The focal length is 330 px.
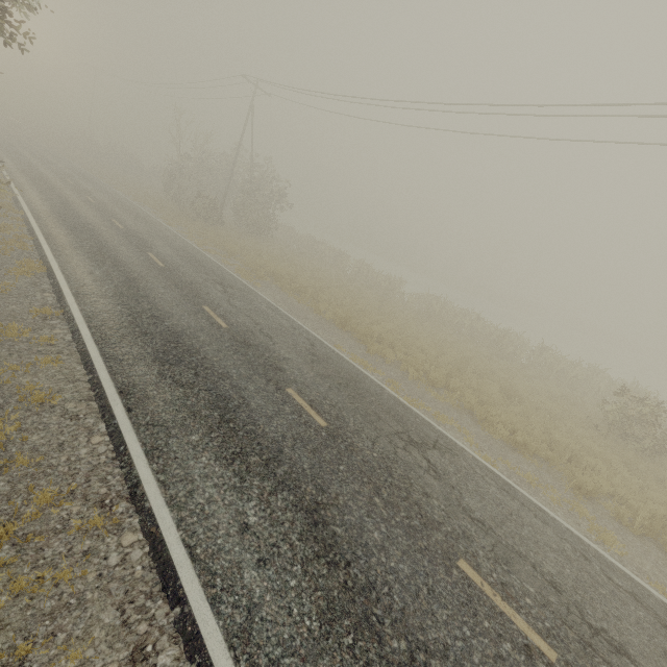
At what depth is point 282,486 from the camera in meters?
5.66

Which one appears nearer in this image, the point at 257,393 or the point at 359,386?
the point at 257,393

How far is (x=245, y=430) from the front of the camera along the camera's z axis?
21.6 feet

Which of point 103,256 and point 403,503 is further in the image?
point 103,256

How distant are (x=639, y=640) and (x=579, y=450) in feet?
24.1

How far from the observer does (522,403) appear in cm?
1413

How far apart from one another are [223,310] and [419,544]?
30.7 feet

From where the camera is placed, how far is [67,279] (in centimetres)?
1020

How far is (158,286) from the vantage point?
1189 cm

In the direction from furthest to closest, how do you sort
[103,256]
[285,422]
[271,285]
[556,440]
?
[271,285], [103,256], [556,440], [285,422]

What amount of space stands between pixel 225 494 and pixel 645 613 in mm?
7529

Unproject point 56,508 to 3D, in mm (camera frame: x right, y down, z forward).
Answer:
(-3659, 2308, 4410)

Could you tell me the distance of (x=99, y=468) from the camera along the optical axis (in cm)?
509

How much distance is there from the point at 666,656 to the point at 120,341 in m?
11.7

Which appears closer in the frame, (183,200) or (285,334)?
(285,334)

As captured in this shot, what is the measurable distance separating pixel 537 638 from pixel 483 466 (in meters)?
3.98

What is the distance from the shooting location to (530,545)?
633 centimetres

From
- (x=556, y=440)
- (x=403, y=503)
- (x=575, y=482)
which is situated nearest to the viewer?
(x=403, y=503)

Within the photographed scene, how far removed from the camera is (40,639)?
10.8 ft

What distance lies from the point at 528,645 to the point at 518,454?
20.3 ft

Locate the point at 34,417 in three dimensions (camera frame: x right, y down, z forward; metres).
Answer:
(-4.99, 1.40, 5.57)

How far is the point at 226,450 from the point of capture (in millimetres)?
5988
